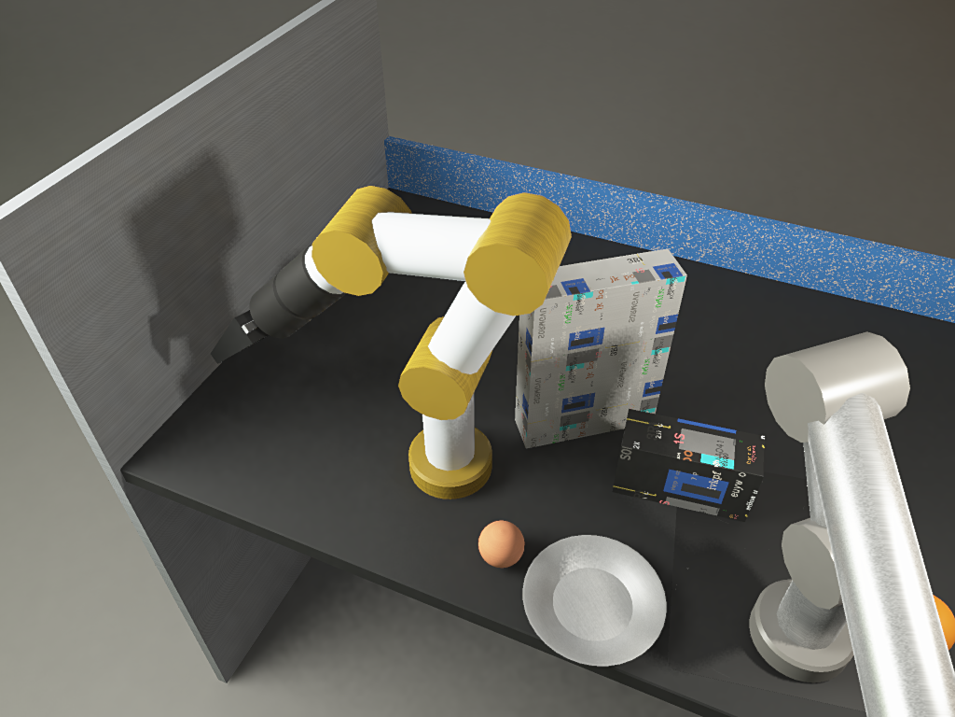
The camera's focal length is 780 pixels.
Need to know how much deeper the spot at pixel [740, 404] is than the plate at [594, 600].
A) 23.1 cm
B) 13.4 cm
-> A)
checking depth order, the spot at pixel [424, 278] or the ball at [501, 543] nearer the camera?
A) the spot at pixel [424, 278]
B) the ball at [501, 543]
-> B)
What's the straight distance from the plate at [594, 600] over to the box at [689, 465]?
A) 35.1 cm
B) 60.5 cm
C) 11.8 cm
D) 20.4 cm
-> D)
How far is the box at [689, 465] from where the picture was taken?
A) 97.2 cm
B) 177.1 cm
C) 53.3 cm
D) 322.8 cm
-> A)
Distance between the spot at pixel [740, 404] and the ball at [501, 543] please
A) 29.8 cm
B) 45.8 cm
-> B)
